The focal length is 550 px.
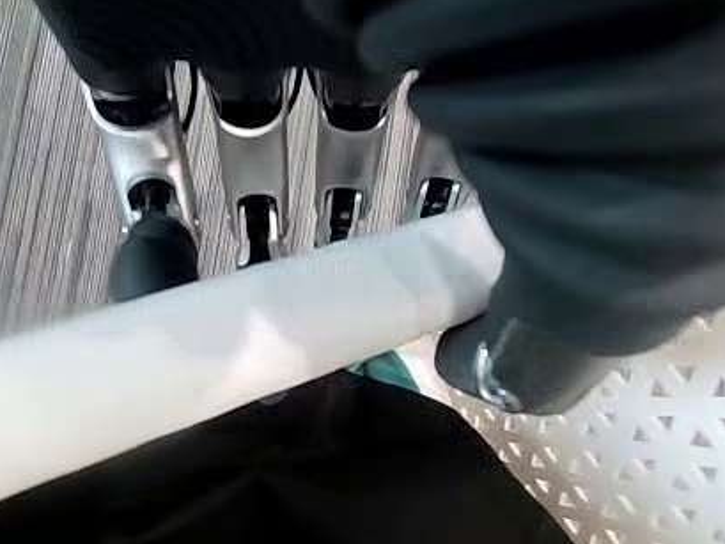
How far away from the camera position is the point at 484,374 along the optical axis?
0.339 ft

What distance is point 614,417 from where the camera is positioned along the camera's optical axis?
184mm

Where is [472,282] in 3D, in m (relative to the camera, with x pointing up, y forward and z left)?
(-0.002, 0.117, -0.022)

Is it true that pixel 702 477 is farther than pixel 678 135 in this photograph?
Yes

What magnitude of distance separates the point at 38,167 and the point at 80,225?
7.2 centimetres

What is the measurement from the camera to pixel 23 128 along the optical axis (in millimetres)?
592

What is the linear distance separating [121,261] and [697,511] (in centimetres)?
17.7

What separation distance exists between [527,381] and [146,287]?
7.8 centimetres

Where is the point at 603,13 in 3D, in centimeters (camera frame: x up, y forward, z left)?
(2.0, 4.7, -1.8)

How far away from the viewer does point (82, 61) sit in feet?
0.310

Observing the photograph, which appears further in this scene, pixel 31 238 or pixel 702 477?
pixel 31 238

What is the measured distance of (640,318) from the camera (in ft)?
0.234

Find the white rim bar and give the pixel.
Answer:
(96,394)

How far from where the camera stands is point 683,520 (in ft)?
0.563

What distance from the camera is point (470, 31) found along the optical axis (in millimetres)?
54

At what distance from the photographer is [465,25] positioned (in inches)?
2.12

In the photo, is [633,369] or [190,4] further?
[633,369]

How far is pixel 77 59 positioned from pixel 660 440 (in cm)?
18.1
